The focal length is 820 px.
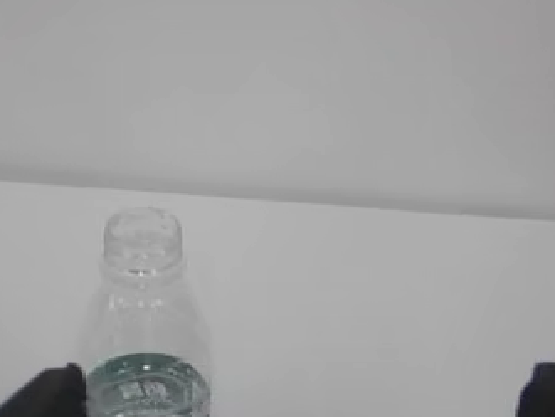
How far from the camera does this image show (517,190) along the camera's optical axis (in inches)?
26.21

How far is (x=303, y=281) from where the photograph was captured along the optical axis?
1.864ft

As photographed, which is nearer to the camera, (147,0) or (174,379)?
(174,379)

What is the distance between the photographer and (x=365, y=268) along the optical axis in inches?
23.08

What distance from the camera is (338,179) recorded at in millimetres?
665

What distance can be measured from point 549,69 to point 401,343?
0.779ft

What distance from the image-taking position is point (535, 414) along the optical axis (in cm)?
10.7

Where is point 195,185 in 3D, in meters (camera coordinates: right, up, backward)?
(-0.066, 0.018, -0.672)

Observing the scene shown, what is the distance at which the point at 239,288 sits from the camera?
0.56 metres

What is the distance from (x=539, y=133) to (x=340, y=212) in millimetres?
165

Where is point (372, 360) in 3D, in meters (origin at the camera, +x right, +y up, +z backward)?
(0.059, -0.094, -0.508)

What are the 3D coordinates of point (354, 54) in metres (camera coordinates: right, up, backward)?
(0.056, 0.112, -0.601)

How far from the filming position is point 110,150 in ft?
2.15

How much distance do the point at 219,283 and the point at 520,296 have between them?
21.1cm

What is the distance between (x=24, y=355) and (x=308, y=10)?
29.7 centimetres

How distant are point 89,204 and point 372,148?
0.22 m

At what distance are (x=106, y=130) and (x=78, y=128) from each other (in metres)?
0.02

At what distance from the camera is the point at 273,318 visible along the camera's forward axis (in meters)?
0.53

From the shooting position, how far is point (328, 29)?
590 mm

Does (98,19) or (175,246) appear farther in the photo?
(98,19)

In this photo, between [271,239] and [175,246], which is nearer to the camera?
[175,246]
